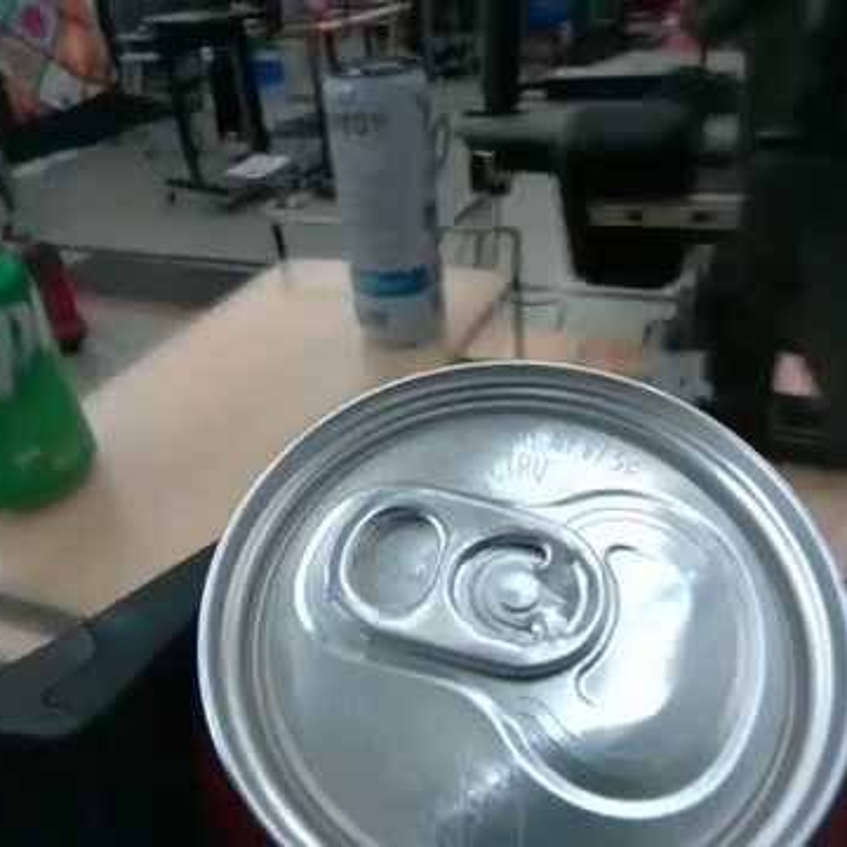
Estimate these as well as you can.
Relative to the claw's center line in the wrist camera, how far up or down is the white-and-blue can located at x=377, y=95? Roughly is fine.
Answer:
Up 8 cm
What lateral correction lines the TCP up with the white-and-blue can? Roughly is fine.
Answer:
Left 3 cm
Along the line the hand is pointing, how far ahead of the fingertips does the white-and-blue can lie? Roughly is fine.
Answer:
About 33 cm
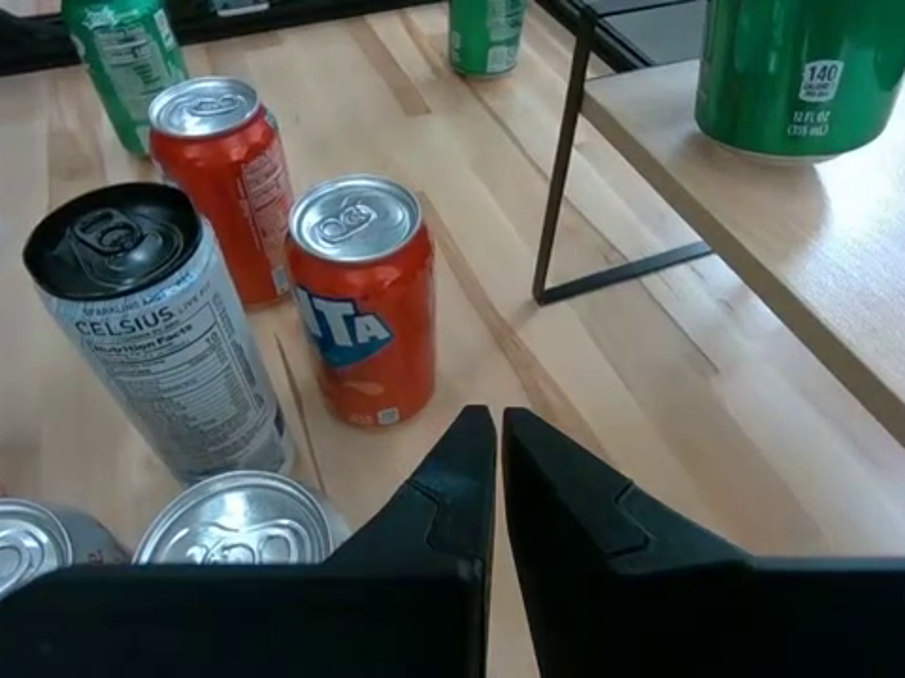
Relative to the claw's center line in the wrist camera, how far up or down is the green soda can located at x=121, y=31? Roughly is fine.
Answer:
Up 10 cm
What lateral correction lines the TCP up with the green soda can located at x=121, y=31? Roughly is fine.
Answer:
Left 23 cm
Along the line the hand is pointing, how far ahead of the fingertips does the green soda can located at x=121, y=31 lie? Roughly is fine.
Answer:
About 35 cm
